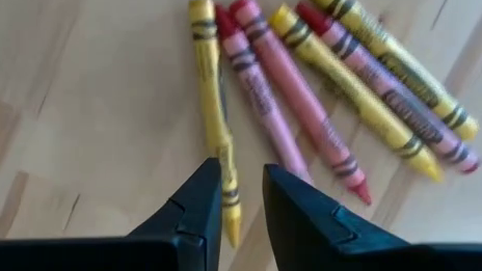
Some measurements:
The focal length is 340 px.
- Which way, leftward or rightward in the camera's view, must the pink-red crayon at pixel (275,59) be slid to knock into the outermost yellow crayon at pixel (202,4)?
- leftward
- Name the side of the outermost yellow crayon at pixel (202,4) where the pink-red crayon at pixel (275,59) is, right or left.
- right
